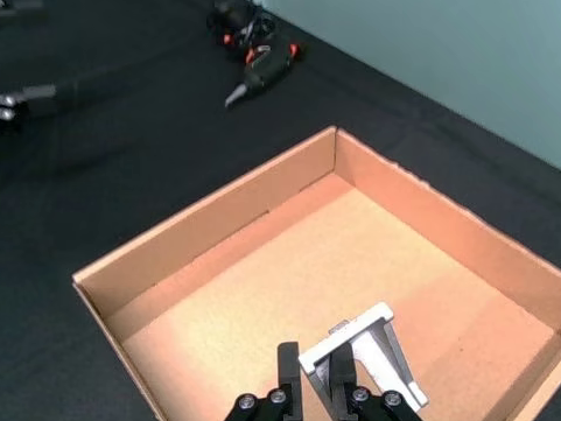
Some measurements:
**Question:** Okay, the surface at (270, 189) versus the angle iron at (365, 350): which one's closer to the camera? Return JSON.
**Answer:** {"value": "angle iron at (365, 350)"}

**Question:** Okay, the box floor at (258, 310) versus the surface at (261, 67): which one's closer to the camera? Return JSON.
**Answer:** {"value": "box floor at (258, 310)"}

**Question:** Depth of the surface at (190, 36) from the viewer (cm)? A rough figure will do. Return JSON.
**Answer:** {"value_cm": 52}

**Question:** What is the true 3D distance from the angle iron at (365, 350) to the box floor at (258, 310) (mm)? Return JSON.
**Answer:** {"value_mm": 128}

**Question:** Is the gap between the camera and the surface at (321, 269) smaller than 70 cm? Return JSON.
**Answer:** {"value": true}

